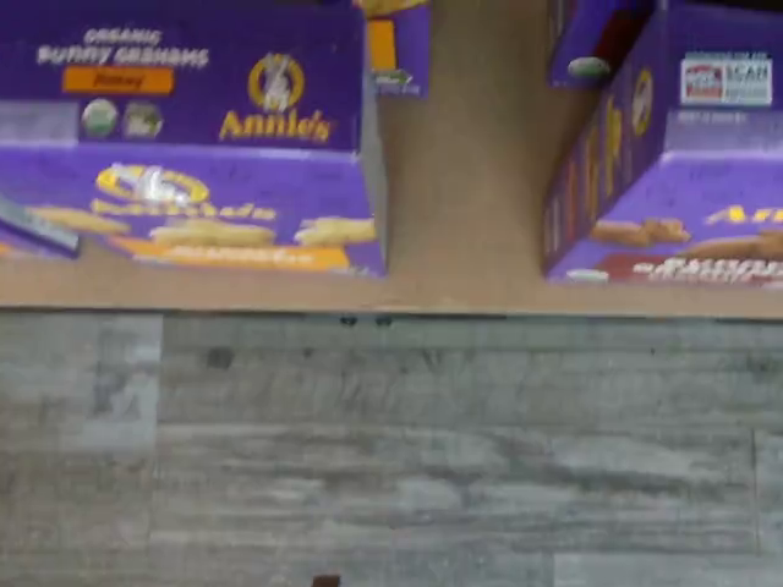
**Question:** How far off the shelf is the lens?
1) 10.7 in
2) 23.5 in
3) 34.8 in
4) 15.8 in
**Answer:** 4

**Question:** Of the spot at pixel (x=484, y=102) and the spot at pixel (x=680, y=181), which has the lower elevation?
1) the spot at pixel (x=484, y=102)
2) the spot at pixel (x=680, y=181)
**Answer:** 1

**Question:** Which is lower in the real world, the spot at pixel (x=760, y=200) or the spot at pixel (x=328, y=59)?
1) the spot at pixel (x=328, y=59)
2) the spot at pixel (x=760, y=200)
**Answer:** 2

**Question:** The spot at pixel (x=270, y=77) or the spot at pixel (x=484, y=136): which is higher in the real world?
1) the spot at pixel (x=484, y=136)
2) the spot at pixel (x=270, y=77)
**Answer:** 2

